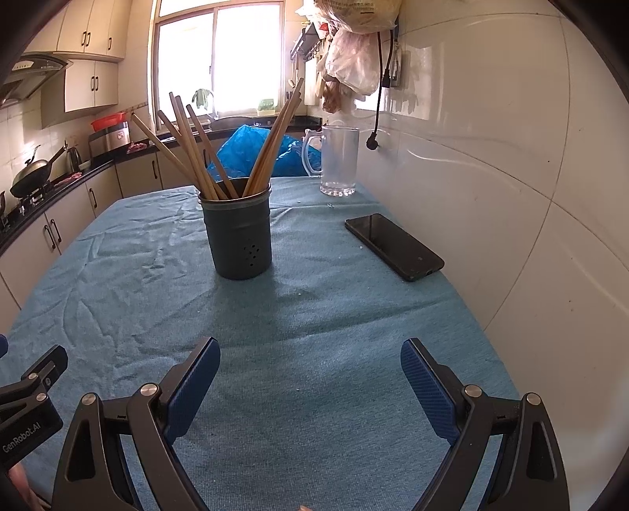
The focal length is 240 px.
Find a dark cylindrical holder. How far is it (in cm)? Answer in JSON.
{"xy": [239, 224], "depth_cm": 23.4}
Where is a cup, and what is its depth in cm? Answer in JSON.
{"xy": [339, 140], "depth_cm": 43.3}
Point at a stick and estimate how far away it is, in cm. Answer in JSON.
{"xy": [219, 166], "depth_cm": 25.7}
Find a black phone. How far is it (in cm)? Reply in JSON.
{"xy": [409, 258], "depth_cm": 30.8}
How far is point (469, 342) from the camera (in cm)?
20.5
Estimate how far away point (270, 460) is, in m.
0.127
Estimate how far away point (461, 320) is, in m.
0.230
